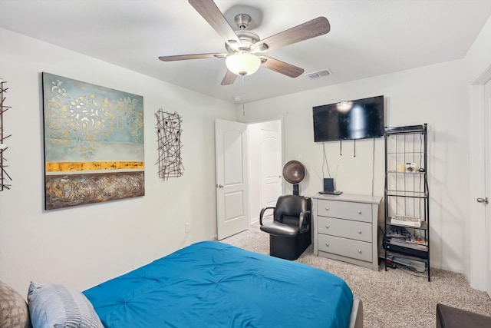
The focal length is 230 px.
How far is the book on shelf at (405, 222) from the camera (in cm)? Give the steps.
Edges: (390, 219), (421, 222)
Physical size ≈ 36.1 cm
Apparent size = √((421 − 390)² + (222 − 219)²) = 31 px
Depth = focal length × physical size / apparent size = 230 × 36.1 / 31 = 267.8 cm
